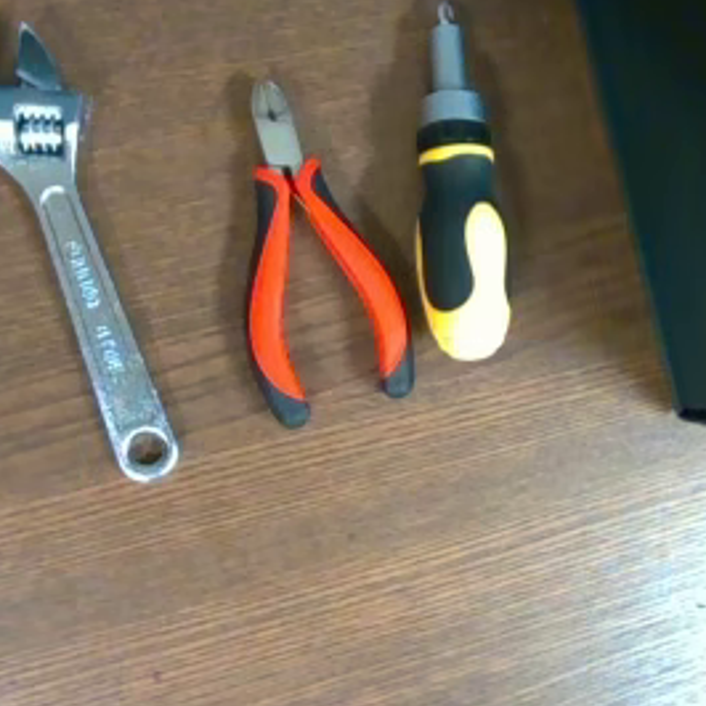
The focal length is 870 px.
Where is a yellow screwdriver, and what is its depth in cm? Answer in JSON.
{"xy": [460, 224], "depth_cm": 26.8}
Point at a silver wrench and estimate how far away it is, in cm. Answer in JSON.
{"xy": [19, 118], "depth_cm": 25.9}
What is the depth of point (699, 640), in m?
0.305
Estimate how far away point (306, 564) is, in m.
0.279
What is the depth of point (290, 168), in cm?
27.8
